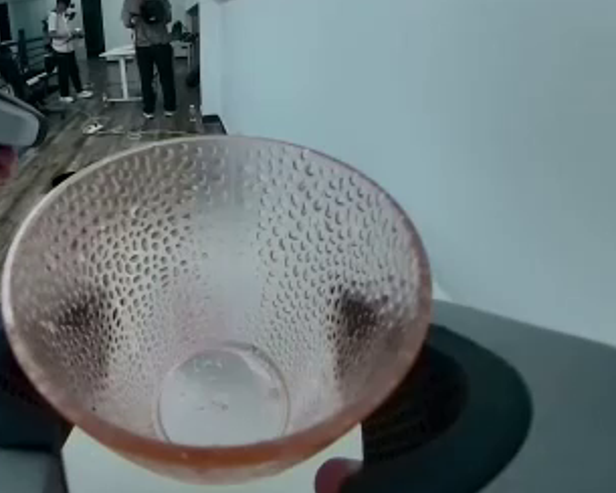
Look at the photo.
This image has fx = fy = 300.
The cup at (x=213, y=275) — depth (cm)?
12 centimeters
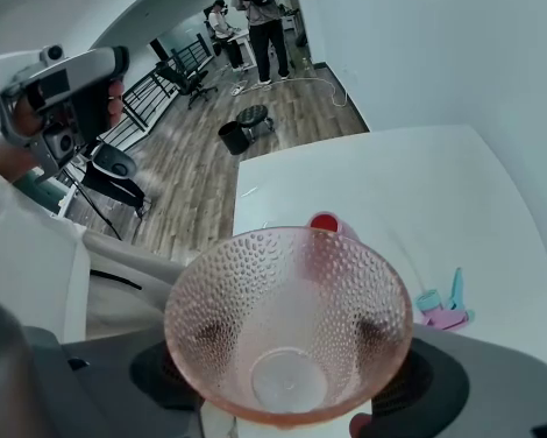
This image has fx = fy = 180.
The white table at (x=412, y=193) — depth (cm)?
26 centimeters
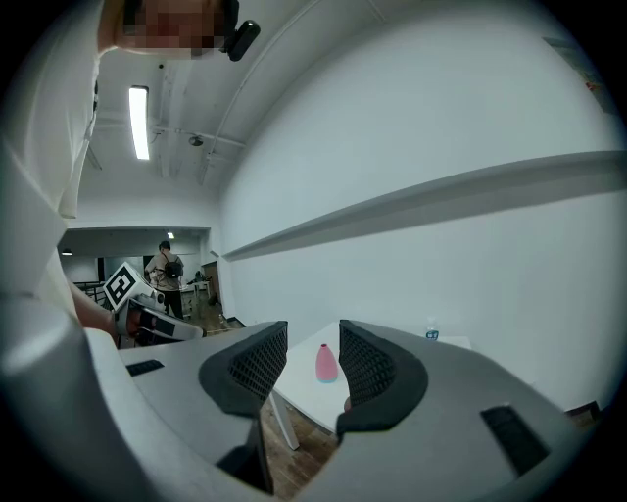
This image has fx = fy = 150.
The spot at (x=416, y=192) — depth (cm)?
63 centimeters
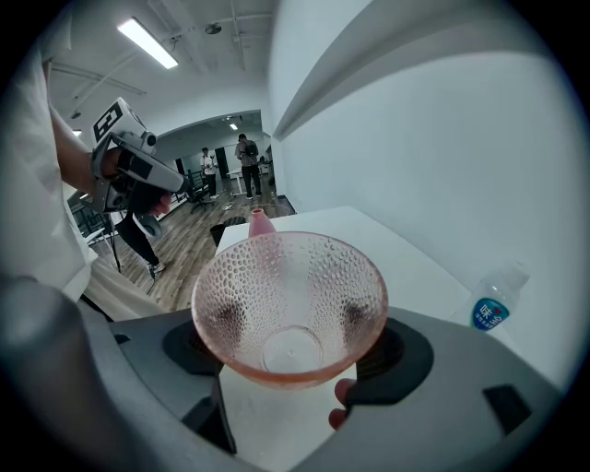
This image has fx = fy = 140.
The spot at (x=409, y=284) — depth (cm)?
26 centimeters
